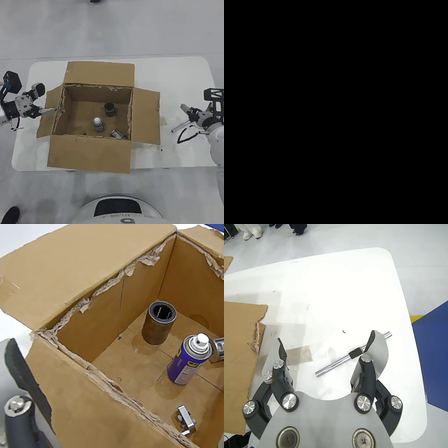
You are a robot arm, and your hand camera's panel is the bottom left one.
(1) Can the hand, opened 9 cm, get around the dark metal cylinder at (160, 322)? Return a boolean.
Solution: true
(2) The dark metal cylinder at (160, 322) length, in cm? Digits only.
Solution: 8
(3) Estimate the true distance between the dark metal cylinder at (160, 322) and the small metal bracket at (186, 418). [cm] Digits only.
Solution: 16
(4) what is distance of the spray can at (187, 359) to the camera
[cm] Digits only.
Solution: 31
